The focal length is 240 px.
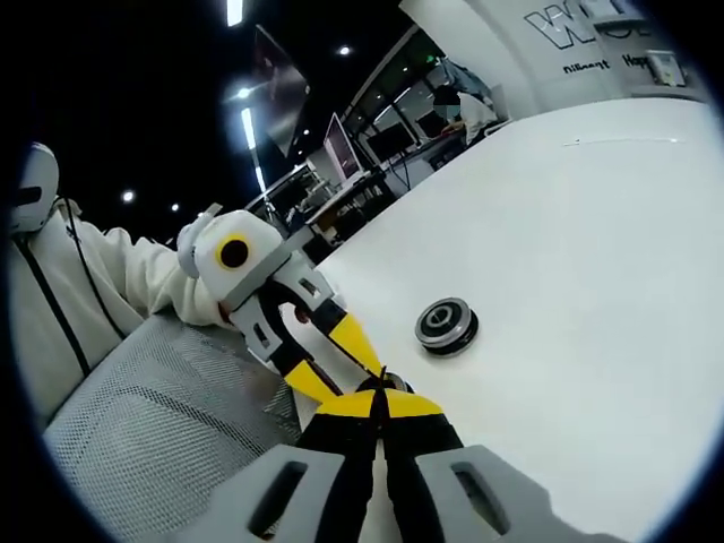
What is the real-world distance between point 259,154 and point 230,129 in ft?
3.812

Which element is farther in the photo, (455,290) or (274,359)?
(455,290)

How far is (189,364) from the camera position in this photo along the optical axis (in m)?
0.189

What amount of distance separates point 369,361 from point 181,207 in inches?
194.43

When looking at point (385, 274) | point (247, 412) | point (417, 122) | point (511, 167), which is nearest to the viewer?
point (247, 412)

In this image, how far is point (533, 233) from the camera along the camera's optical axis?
0.189 meters

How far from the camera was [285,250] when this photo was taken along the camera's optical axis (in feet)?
0.627

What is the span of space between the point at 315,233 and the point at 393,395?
404.3cm

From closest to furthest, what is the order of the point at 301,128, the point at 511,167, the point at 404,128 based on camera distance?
1. the point at 511,167
2. the point at 301,128
3. the point at 404,128

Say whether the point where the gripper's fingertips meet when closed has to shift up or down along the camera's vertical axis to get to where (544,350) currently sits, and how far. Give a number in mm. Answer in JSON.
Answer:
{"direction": "up", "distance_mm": 21}

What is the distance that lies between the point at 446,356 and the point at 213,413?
0.674ft

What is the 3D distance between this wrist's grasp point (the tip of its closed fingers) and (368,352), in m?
0.025

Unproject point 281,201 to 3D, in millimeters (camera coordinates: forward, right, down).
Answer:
(3857, -1587, -1342)

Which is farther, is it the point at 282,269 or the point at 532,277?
the point at 282,269

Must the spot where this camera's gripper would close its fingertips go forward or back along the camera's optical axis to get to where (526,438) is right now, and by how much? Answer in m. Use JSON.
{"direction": "back", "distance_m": 0.049}

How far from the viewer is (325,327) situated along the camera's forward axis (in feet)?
0.507

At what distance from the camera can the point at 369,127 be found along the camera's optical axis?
4036 millimetres

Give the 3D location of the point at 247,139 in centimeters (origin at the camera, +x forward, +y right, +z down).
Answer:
(299.8, -199.1, -222.1)

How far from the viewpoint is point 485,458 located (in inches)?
1.83

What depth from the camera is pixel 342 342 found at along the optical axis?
14.8cm

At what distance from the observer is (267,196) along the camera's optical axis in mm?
4442

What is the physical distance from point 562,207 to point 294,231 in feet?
13.473

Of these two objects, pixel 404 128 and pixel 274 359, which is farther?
pixel 404 128

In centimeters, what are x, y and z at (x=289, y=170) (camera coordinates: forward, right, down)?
(439.2, -170.2, -223.1)

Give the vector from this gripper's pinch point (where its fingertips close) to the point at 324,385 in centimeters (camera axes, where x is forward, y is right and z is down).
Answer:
(1.0, -3.3, 0.4)

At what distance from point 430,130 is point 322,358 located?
11.256ft

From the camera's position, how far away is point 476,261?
0.215 m
